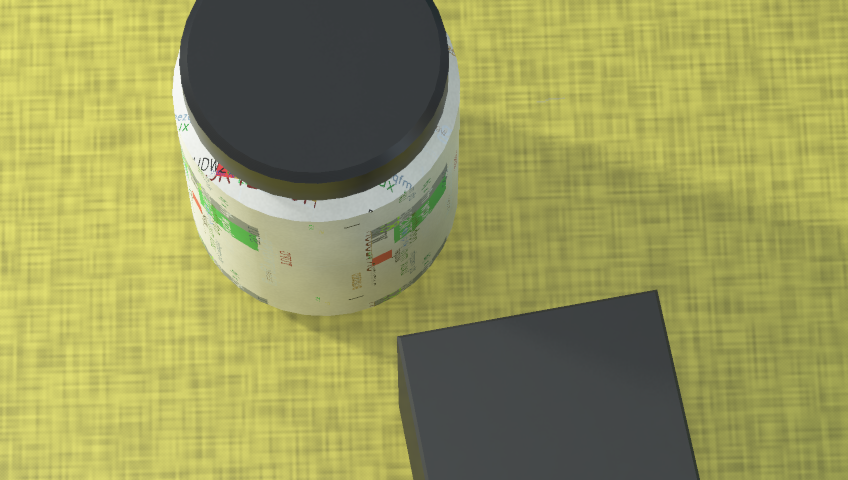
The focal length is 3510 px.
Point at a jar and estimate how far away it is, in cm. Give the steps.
Pixel: (319, 145)
Edge pixels: (183, 158), (458, 158)
Span in pixels = 458 - 183 = 275 px
Real span ≈ 6.8 cm
Distance from the camera = focal length × real span / span in pixels = 3510 × 6.8 / 275 = 86.8 cm
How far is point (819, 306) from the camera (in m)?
0.905
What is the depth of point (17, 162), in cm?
91.9
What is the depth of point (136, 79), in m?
0.927
